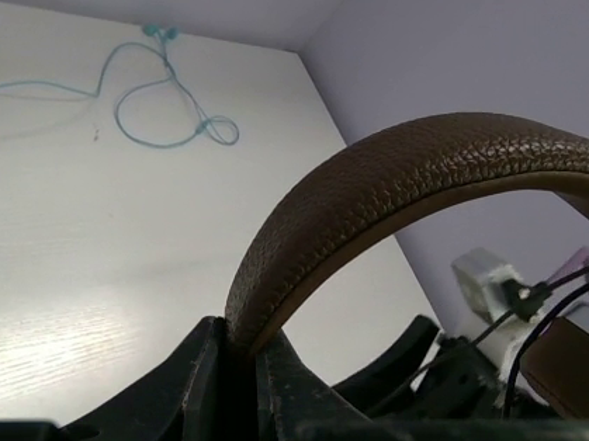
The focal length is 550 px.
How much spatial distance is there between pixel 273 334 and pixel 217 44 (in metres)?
0.800

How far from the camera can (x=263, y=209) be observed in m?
0.726

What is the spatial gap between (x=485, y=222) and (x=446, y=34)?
0.901ft

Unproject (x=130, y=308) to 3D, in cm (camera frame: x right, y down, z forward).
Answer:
(-16.2, 8.6, 52.7)

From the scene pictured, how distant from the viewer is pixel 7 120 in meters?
0.551

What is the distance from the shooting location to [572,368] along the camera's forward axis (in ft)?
0.570

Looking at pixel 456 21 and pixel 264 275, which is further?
pixel 456 21

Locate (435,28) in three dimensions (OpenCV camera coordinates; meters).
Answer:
(0.202, -0.276, 0.832)

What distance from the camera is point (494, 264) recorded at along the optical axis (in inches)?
13.52

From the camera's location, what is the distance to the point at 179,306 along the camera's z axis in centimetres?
56.3

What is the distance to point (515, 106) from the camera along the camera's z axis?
0.762 m

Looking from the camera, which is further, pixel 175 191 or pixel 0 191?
pixel 175 191

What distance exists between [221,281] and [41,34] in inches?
14.03

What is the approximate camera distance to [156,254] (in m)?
0.581

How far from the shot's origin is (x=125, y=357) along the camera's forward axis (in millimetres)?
497

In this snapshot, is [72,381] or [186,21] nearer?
[72,381]

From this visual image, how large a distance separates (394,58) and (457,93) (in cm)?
12.3
